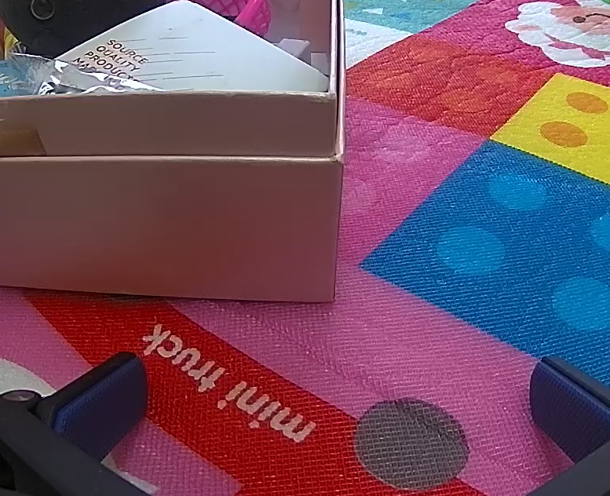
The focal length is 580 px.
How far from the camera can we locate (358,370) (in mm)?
149

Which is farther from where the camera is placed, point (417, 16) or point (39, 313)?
point (417, 16)

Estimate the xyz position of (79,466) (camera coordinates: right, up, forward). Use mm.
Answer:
(-29, -28, 68)

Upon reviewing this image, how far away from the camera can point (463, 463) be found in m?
0.125

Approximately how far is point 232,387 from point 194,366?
0.013 meters

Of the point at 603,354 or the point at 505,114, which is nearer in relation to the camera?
the point at 603,354

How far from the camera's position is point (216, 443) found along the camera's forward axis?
13.3 centimetres

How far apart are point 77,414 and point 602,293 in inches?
5.98

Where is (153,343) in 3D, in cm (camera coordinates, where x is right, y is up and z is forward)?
(-4.2, -2.7, 15.7)

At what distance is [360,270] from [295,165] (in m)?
0.068

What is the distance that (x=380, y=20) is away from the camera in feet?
1.200

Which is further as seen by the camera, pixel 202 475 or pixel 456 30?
pixel 456 30

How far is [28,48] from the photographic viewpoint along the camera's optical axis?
0.738 ft

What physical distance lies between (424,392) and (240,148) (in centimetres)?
7.5

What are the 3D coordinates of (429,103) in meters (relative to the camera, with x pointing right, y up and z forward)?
(0.059, 0.068, 0.267)

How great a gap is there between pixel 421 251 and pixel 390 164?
0.053 metres

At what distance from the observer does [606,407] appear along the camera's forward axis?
0.091 m

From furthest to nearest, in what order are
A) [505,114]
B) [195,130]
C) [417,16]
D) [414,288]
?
[417,16] > [505,114] > [414,288] > [195,130]

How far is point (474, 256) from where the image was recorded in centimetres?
18.3

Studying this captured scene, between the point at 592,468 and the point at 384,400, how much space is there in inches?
3.08

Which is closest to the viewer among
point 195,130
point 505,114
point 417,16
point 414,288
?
point 195,130

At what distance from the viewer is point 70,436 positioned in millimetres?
90

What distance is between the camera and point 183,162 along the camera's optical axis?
0.402 ft
